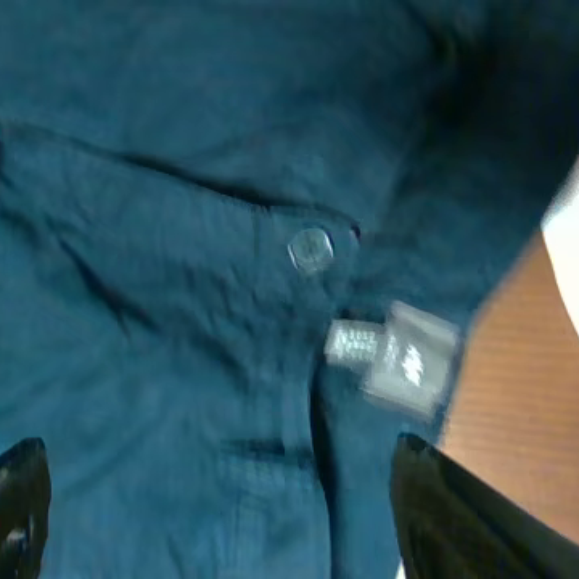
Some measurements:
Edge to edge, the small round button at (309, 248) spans 0.7 inches.
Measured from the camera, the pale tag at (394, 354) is 8.5 inches away.
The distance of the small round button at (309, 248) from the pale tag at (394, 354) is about 2.3 inches.
